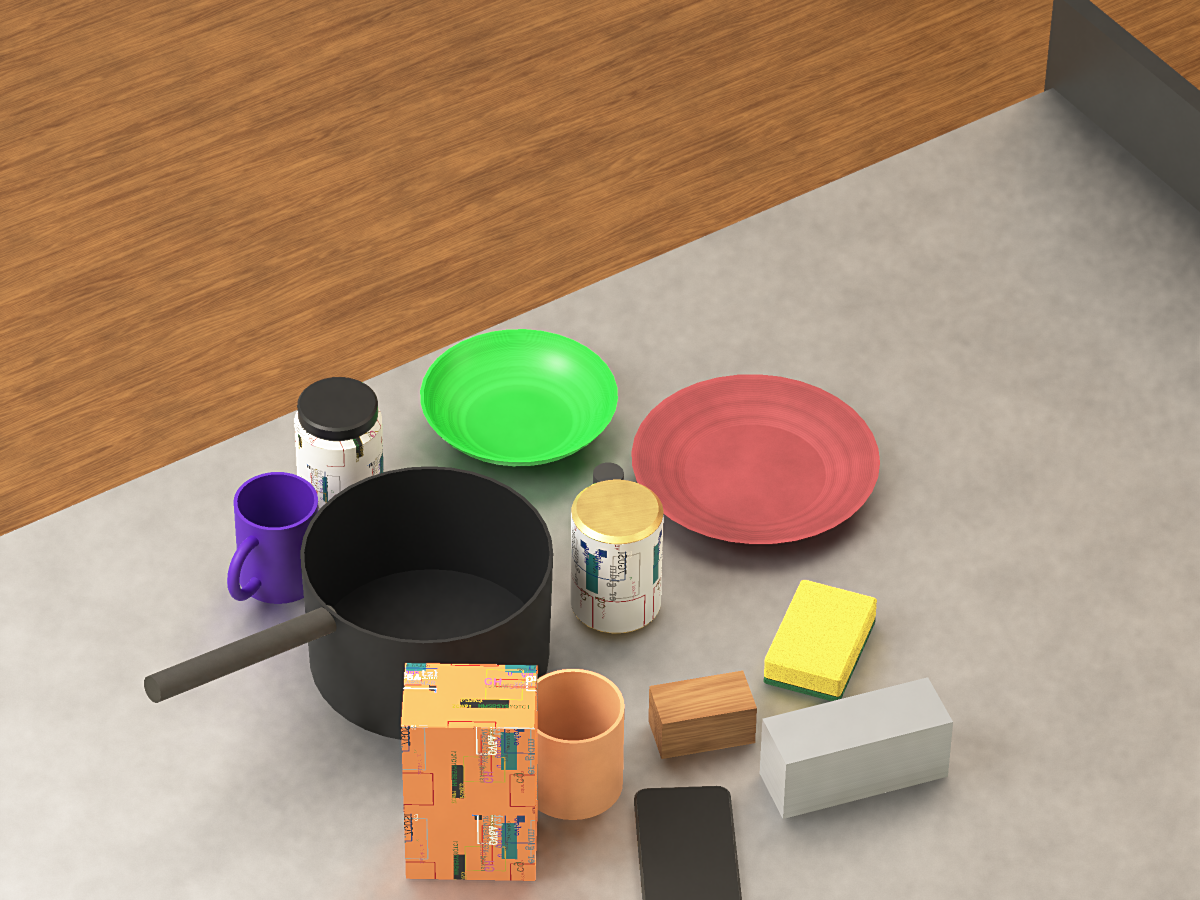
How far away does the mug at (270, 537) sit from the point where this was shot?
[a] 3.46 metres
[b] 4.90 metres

a

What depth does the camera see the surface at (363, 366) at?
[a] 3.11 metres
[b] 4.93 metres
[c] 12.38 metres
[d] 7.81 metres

b

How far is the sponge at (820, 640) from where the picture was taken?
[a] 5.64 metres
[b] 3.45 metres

b

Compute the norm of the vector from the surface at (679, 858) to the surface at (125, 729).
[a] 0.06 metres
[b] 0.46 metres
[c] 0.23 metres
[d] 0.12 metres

b

